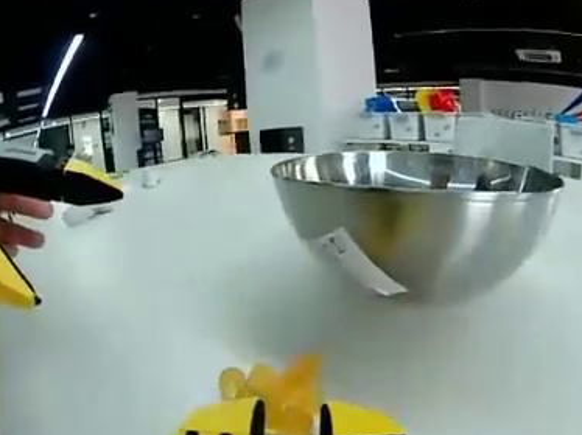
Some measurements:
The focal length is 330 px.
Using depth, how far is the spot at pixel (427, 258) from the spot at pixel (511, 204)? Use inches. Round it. Close to 2 in.
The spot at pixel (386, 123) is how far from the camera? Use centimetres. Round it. Approximately 258 cm.
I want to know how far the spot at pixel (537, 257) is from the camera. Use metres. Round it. Maybe 0.27 m.
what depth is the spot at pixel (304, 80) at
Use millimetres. It's roughly 2853 mm from the lens.
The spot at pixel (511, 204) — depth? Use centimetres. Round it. 12 cm, roughly.
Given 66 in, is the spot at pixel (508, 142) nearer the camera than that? yes
